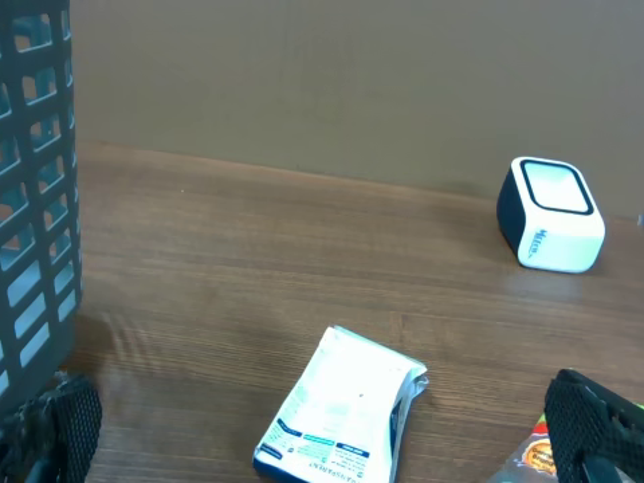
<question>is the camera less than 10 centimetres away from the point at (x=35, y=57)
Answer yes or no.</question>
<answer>no</answer>
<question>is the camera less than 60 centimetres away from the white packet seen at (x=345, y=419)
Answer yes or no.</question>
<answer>yes</answer>
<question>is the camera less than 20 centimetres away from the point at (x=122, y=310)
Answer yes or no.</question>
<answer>no</answer>
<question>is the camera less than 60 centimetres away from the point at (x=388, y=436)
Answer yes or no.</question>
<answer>yes</answer>
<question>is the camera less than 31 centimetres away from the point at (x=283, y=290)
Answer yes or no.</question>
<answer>no</answer>
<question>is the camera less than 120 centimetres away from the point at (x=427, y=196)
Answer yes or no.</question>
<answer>yes</answer>
